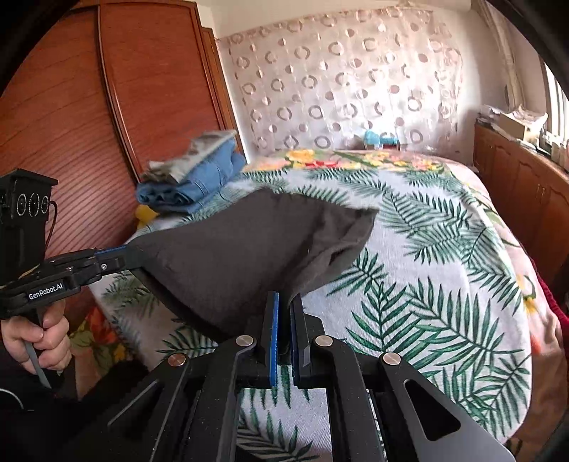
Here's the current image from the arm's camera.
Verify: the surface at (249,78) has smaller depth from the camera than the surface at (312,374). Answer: no
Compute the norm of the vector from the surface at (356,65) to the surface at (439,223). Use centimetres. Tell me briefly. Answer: Roughly 198.5 cm.
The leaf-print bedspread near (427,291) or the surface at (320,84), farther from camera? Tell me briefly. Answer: the surface at (320,84)
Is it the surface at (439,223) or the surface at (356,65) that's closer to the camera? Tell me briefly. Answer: The surface at (439,223) is in front.
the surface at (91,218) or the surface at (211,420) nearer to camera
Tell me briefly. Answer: I'd say the surface at (211,420).
